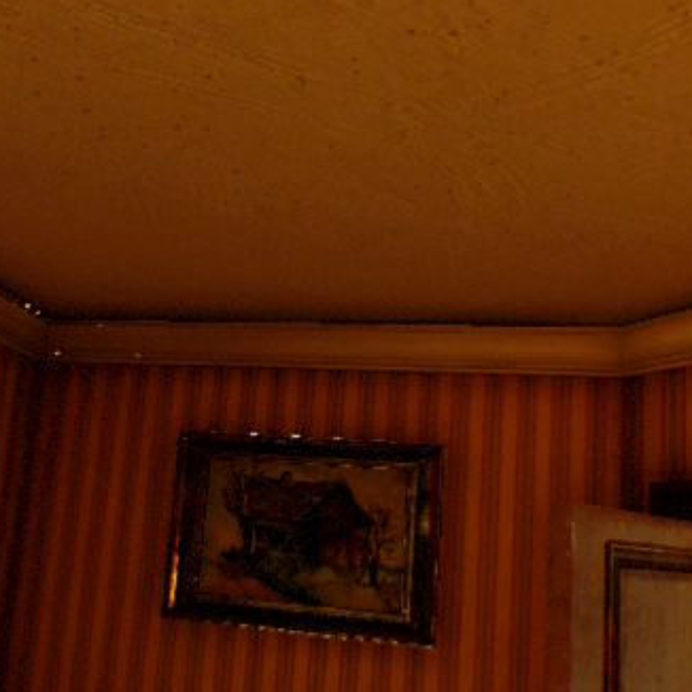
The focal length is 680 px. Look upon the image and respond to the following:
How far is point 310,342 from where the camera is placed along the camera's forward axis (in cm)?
365

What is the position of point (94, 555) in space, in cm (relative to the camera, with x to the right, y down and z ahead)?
(-139, 116, 351)

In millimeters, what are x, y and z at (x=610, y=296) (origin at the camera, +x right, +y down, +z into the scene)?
(1117, -185, 3107)

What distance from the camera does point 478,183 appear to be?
225cm

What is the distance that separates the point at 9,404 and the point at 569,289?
2.90 meters

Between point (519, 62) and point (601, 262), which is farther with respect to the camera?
point (601, 262)

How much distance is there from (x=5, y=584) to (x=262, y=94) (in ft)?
10.0

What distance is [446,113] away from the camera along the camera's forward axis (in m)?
1.92

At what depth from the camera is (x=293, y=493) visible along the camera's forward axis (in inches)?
137

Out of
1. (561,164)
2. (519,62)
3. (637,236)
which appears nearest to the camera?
(519,62)

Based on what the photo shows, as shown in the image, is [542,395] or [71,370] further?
[71,370]

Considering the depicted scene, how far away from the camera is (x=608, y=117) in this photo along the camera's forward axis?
1.92 metres

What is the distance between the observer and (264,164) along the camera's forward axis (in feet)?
7.15

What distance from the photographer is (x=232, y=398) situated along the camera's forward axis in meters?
3.68

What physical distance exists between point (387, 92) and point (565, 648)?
5.47 feet

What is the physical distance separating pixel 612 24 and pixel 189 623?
307cm

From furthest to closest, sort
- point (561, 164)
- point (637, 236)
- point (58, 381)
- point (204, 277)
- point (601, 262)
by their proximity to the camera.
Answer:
point (58, 381), point (204, 277), point (601, 262), point (637, 236), point (561, 164)

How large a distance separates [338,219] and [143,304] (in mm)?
1457

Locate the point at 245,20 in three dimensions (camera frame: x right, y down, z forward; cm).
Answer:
(-23, -71, 161)

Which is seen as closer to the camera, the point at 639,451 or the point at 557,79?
the point at 557,79

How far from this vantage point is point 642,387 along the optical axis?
340 centimetres

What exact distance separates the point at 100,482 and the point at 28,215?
1647 mm

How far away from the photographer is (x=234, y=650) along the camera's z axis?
3.29 m
